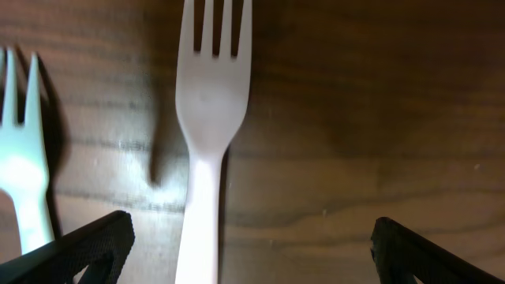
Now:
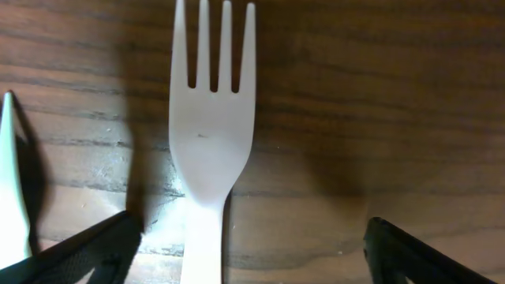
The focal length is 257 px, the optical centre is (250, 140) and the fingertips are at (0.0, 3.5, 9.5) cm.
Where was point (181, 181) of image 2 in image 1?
[186, 139]
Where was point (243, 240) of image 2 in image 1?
[238, 198]
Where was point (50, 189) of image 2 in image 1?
[68, 147]
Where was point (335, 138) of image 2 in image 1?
[320, 103]
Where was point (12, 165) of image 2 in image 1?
[37, 124]
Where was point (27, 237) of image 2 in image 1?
[44, 191]
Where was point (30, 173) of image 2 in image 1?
[51, 132]
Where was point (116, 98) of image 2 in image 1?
[131, 63]
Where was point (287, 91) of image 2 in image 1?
[278, 61]
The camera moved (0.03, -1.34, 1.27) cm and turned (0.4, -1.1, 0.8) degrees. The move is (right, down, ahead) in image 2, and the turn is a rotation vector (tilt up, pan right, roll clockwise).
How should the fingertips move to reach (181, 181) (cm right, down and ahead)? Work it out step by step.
In image 1: (186, 139)
Lens distortion: small
Corrected for the turn = (186, 139) rotated by (-0.4, 1.1, -0.8) degrees = (191, 142)
Disparity in y = 142 − 181 = -39 px
Pixels from centre = 142 − 140 = 2 px
Depth = (focal length × move down − pixels from centre × move ahead) ÷ disparity = (257 × (-1.34) − 2 × 1.27) ÷ (-39) = (-344.38 − 2.54) ÷ (-39) = -346.92 ÷ (-39) = 8.9 cm
Right of the camera = (x − centre x) × depth ÷ focal length = (181 − 250) × 8.9 ÷ 257 = -2.4 cm
Down from the camera = (y − centre y) × depth ÷ focal length = (181 − 140) × 8.9 ÷ 257 = 1.4 cm
Offset = (right, down, depth) − fingertips = (-2.4, 1.4, 8.9) − (0.0, 3.5, 9.5) = (-2.4, -2.1, -0.6) cm
Between the fingers? no
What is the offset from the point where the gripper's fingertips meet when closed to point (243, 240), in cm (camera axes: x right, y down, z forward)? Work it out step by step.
In image 1: (238, 198)
Lens distortion: small
Corrected for the turn = (238, 198) rotated by (-0.4, 1.1, -0.8) degrees = (244, 200)
Disparity in y = 200 − 240 = -40 px
Pixels from centre = 200 − 140 = 60 px
Depth = (focal length × move down − pixels from centre × move ahead) ÷ disparity = (257 × (-1.34) − 60 × 1.27) ÷ (-40) = (-344.38 − 76.2) ÷ (-40) = -420.58 ÷ (-40) = 10.5 cm
Right of the camera = (x − centre x) × depth ÷ focal length = (243 − 250) × 10.5 ÷ 257 = -0.3 cm
Down from the camera = (y − centre y) × depth ÷ focal length = (240 − 140) × 10.5 ÷ 257 = 4.1 cm
Offset = (right, down, depth) − fingertips = (-0.3, 4.1, 10.5) − (0.0, 3.5, 9.5) = (-0.3, 0.6, 1.0) cm
Between the fingers? maybe
